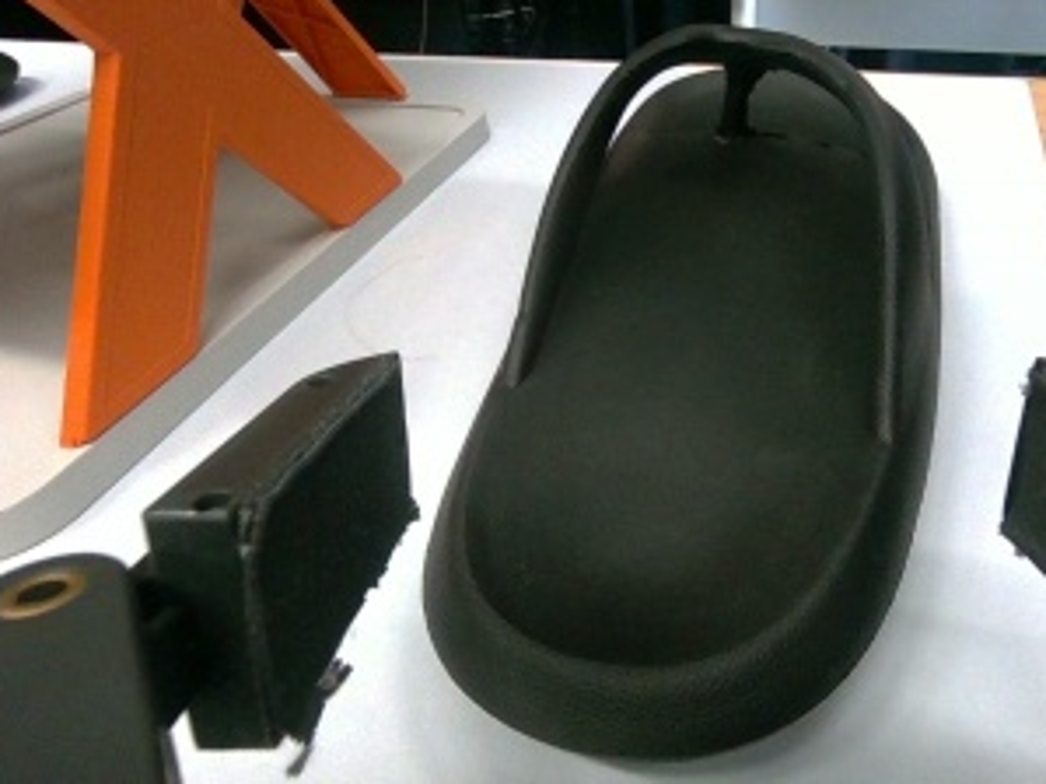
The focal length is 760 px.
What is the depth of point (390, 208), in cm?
27.8
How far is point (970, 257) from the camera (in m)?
0.244
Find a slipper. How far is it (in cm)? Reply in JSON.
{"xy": [673, 530], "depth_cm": 14.2}
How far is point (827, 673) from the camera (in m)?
0.118
